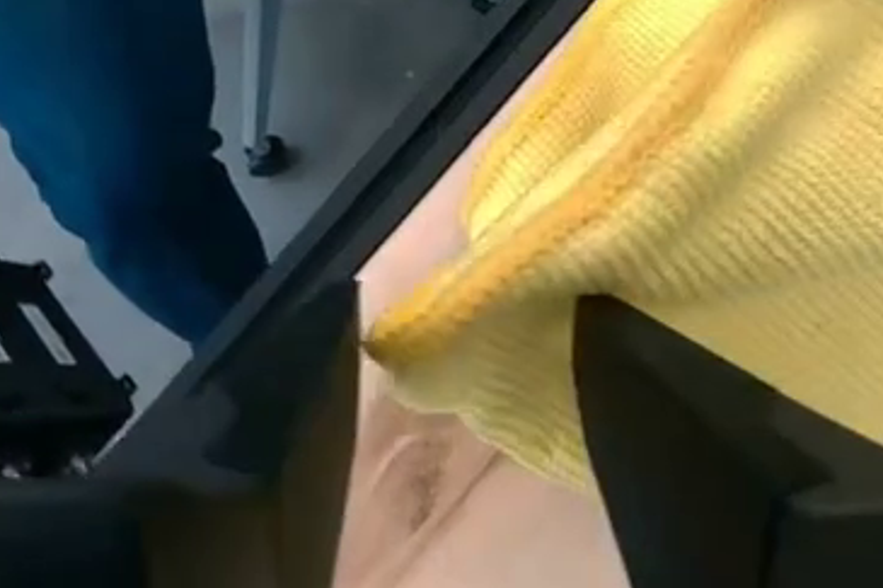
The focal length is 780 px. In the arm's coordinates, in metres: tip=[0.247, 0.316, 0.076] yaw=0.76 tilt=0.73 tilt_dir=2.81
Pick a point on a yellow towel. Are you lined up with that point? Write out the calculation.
Yellow towel: pixel (833, 148)
Where the gripper would land if lowered vertically: (472, 312)
Error right in the image: about 0.050 m
Error up in the image: about 0.023 m
Image right, in the arm's axes = (cos(yaw), sin(yaw)) = (cos(0.76), sin(0.76)) = (0.725, 0.689)
Image up, in the arm's axes = (-sin(yaw), cos(yaw)) = (-0.689, 0.725)
Move = error right * image right + error up * image up = 0.050 * (0.725, 0.689) + 0.023 * (-0.689, 0.725) = (0.020, 0.051) m
Goal = tip + move = (0.247, 0.316) + (0.020, 0.051) = (0.267, 0.367) m
Length of the move = sqrt(0.020^2 + 0.051^2) = 0.055 m
Lined up (within 0.02 m)? 0.055 >= 0.02, so no
